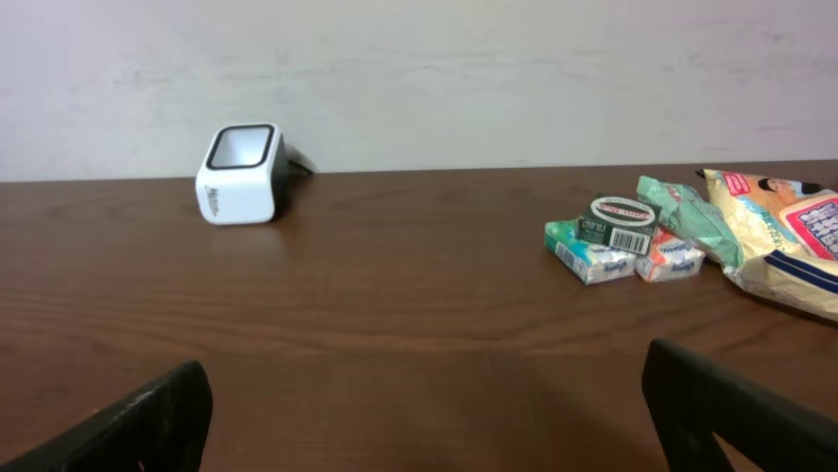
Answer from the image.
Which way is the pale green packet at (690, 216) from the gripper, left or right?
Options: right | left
right
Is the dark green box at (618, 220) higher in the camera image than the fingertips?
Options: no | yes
yes
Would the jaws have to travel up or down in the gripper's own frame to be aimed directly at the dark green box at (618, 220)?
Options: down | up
down
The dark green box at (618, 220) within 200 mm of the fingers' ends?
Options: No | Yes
No
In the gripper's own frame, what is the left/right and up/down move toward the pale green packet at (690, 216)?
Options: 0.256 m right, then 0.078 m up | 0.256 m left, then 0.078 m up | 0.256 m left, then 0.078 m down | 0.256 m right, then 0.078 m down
0.256 m right, then 0.078 m down
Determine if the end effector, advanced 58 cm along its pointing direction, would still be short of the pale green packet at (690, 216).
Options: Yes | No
No
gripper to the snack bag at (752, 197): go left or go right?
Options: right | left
right
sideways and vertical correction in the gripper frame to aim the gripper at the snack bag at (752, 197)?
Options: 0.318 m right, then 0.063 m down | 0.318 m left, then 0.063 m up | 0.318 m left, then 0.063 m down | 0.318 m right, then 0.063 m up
0.318 m right, then 0.063 m down
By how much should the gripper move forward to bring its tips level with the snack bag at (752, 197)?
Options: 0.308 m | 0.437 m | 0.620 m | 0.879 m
0.308 m
